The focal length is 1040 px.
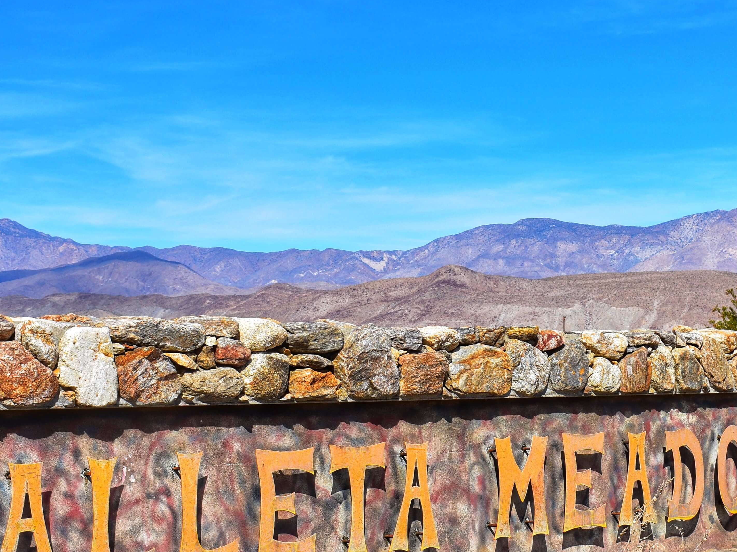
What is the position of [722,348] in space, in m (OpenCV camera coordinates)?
(2.34, 0.48, 6.66)

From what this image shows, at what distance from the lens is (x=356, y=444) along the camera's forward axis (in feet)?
17.6

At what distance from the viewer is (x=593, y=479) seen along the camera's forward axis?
617 cm

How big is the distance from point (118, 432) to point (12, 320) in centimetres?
71

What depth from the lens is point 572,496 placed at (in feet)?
19.8

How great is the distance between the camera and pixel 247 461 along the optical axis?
5.12 m

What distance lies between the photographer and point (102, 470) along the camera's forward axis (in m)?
4.77

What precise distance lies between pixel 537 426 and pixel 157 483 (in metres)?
2.21

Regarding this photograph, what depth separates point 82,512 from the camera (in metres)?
4.79

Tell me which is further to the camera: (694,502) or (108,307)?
(108,307)

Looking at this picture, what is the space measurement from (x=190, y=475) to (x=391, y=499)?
111 centimetres

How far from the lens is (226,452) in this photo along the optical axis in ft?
16.6

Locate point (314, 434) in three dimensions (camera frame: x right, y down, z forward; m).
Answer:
(-0.27, 0.80, 5.26)

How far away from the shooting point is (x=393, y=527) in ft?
18.0

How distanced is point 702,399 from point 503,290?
5927 centimetres

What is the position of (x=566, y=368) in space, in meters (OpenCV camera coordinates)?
(1.15, 0.53, 5.92)

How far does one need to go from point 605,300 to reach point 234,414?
6072 cm

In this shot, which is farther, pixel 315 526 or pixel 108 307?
pixel 108 307

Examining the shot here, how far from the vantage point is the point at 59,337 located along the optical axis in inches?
183

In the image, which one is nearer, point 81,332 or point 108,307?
point 81,332

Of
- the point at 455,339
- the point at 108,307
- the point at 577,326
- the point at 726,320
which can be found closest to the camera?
the point at 455,339

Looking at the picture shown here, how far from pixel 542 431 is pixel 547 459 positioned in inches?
7.4

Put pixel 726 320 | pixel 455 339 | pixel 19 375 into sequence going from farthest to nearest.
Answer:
pixel 726 320 → pixel 455 339 → pixel 19 375
